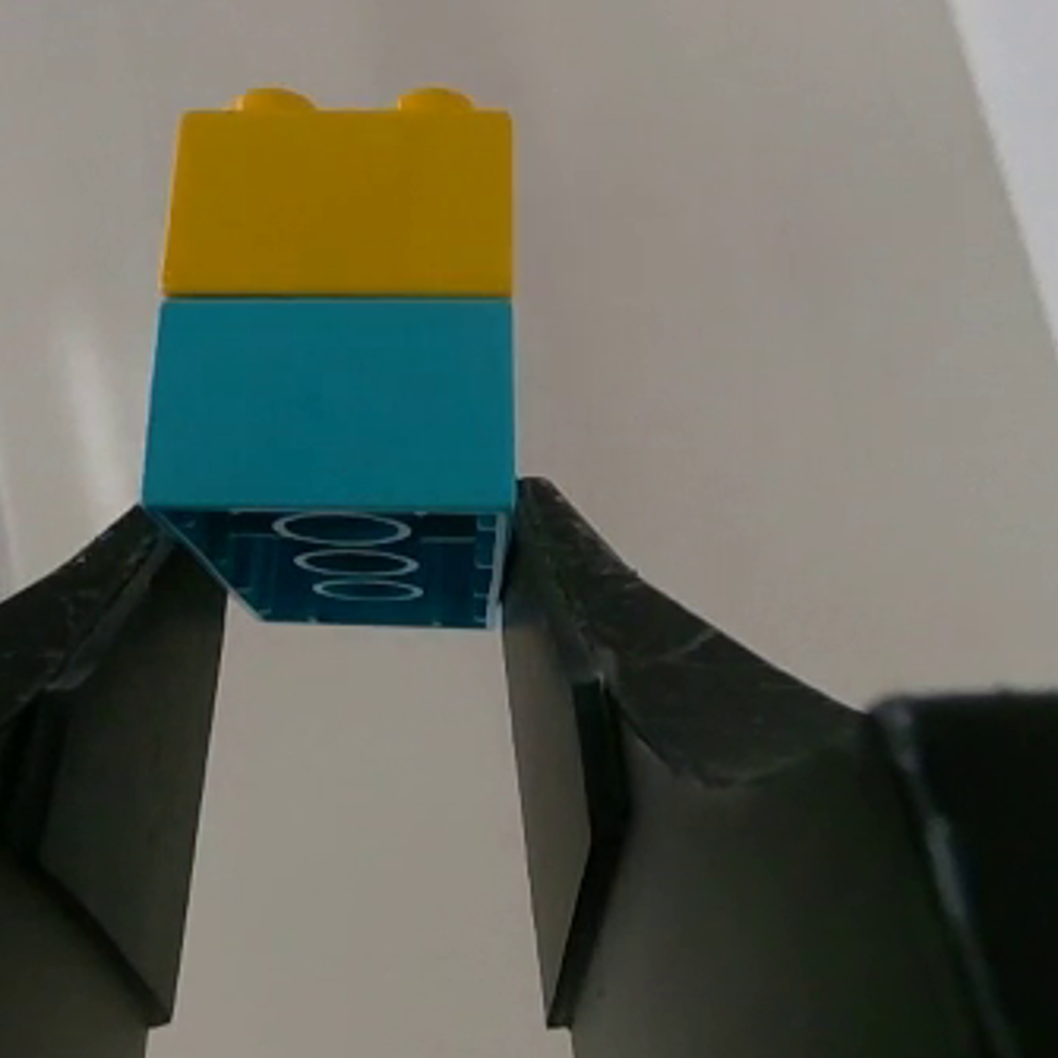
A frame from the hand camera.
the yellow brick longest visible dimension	3 cm
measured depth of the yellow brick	11 cm
